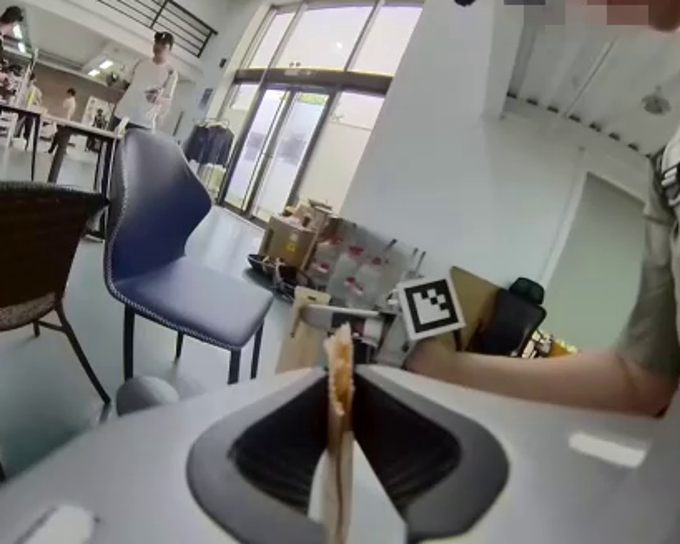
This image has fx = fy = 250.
In camera coordinates, pixel (335, 321) has a depth of 0.30 m.
distance from pixel (241, 160) to pixel (335, 321) is roughly 4.45 m
A string stretched from pixel (487, 187) to pixel (333, 105) would measure 2.40 m.
Between pixel (328, 152) and pixel (487, 187), the nearer to the camera turns out to be pixel (487, 187).
Taking depth into account, pixel (476, 60) and pixel (198, 240) are 3.74 m apart.
Looking through the camera, pixel (198, 240) is about 2.42 m away.
Judging by eye, pixel (476, 60) is 2.10 m from the camera.
The camera sees pixel (333, 105) at a depth of 3.14 m.
